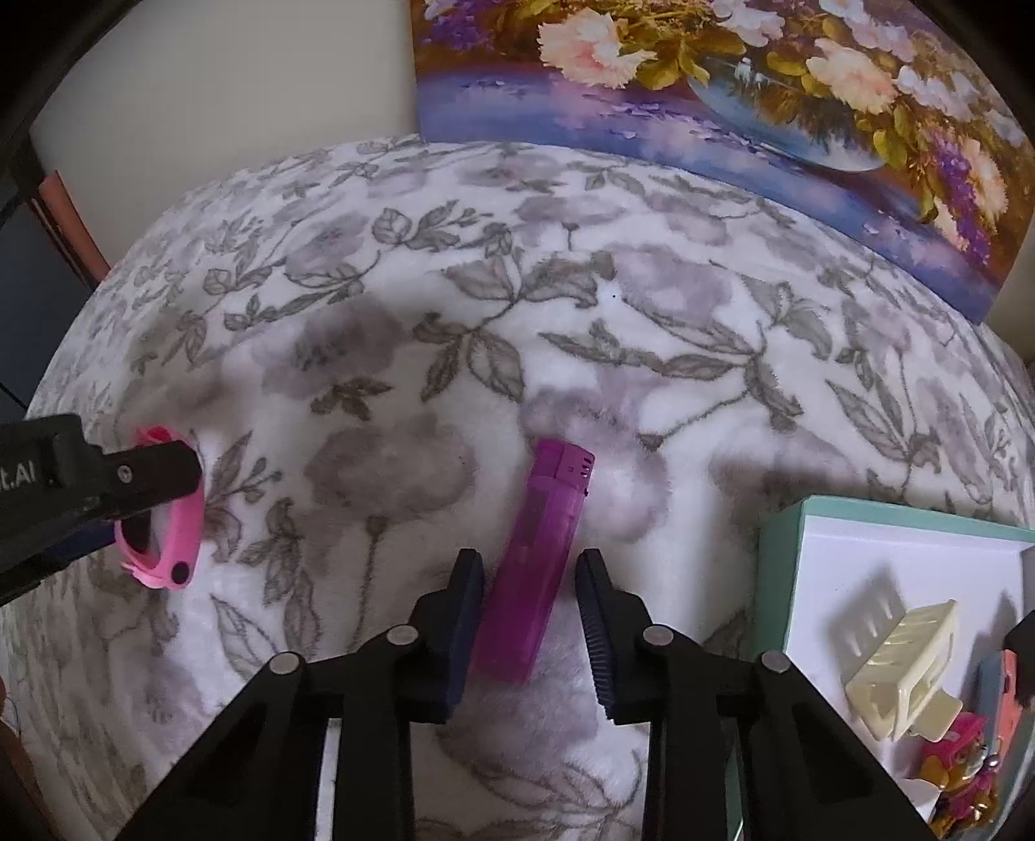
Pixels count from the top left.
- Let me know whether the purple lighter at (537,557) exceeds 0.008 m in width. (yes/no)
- Yes.
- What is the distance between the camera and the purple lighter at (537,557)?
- 0.118 m.
